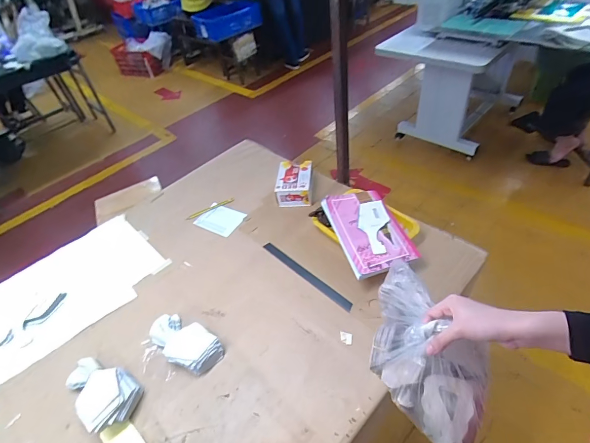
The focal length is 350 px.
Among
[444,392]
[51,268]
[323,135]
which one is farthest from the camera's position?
[323,135]

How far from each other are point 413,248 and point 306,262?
0.28 metres

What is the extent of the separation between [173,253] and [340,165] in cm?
57.0

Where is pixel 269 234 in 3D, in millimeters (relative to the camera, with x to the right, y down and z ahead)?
(-75, 37, 1006)

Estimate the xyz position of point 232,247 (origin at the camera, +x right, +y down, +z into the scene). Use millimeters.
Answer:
(-182, 74, 1007)

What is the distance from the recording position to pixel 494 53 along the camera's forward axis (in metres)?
1.85

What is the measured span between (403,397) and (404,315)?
0.398ft

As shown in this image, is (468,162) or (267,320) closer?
(267,320)

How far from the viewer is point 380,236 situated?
0.87m

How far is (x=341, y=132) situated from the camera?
1009 mm

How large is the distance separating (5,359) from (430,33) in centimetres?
250.8

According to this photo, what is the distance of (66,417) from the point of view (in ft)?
2.34

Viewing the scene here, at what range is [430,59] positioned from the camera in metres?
2.12

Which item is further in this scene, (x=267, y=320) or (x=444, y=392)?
(x=267, y=320)

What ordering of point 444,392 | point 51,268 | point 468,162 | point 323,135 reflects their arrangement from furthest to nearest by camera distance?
point 323,135
point 468,162
point 51,268
point 444,392

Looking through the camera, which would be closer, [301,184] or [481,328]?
[481,328]

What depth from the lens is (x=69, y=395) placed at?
74.2cm

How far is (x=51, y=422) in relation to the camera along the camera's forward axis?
0.71 metres

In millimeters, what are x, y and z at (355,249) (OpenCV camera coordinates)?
(148, 68, 847)

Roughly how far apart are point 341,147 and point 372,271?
1.372 ft

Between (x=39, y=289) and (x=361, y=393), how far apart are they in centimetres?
87.5

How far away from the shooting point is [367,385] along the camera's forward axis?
0.69 meters

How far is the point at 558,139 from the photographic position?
210.4cm
